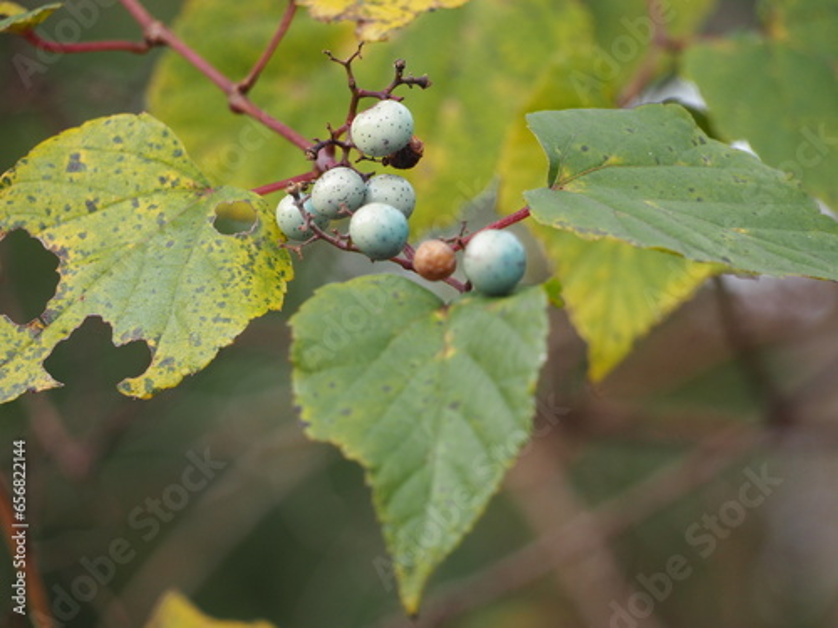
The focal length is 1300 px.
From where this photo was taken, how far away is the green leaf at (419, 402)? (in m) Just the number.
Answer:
0.150
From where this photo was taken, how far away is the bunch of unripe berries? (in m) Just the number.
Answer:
0.164
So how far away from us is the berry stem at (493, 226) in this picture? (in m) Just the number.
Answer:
0.164
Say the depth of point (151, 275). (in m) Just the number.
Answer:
0.171
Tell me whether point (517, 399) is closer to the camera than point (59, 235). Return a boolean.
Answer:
true
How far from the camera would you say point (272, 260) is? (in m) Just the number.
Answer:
0.174
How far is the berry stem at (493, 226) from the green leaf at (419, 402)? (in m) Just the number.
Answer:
0.027
